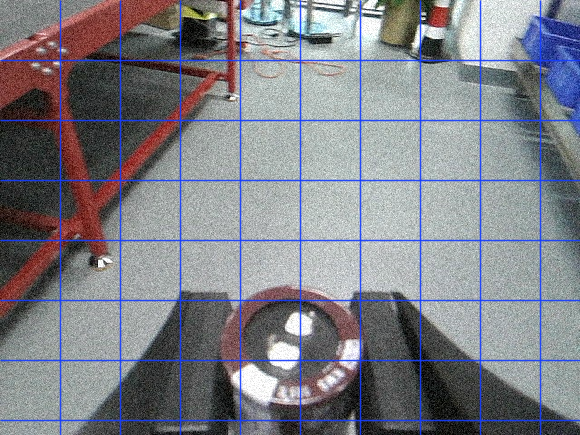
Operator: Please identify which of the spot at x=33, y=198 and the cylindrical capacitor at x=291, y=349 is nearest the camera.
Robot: The cylindrical capacitor at x=291, y=349.
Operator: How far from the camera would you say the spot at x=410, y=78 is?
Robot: About 301 cm.
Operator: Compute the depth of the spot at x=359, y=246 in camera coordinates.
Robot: About 167 cm.
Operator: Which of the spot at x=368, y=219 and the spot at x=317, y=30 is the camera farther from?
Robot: The spot at x=317, y=30.
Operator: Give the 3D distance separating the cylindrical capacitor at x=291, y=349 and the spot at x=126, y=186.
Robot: About 191 cm.
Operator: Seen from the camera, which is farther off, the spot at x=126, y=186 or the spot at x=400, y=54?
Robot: The spot at x=400, y=54.
